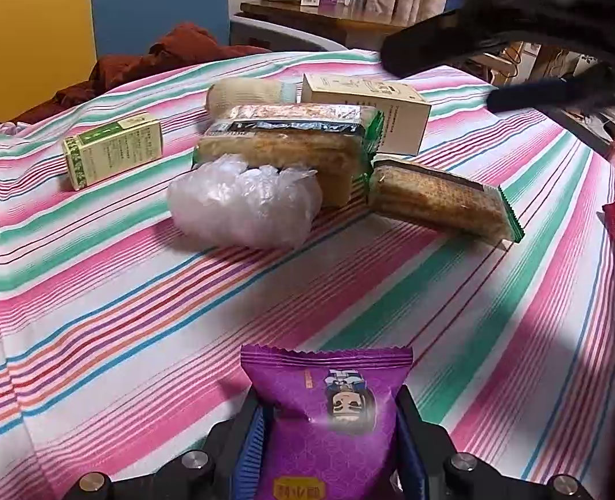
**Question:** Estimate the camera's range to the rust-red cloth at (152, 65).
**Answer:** Approx. 416 mm.

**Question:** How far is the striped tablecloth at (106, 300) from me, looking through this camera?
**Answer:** Approx. 146 mm.

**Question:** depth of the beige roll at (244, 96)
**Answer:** Approx. 259 mm.

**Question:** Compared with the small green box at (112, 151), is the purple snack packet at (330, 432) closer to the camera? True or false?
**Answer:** True.

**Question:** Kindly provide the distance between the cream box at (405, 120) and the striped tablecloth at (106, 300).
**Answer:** Approx. 242 mm.

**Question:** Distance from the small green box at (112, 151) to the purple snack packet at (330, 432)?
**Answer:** Approx. 223 mm.

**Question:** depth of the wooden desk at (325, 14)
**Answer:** Approx. 853 mm.

